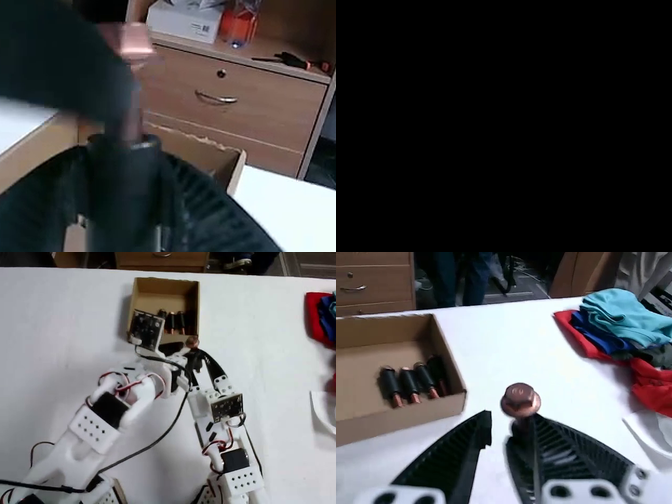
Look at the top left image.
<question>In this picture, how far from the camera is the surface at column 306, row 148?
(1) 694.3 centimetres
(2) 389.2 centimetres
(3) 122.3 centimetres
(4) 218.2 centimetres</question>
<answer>(3) 122.3 centimetres</answer>
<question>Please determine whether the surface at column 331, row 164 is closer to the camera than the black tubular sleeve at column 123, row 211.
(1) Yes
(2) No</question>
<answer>(2) No</answer>
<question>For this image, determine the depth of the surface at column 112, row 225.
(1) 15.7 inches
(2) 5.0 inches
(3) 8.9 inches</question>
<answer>(2) 5.0 inches</answer>
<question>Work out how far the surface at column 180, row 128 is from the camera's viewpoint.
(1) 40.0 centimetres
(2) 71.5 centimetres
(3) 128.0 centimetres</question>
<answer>(3) 128.0 centimetres</answer>
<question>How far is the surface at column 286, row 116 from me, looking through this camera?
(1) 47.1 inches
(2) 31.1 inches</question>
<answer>(1) 47.1 inches</answer>
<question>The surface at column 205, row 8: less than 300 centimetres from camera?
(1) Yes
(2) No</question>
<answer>(1) Yes</answer>
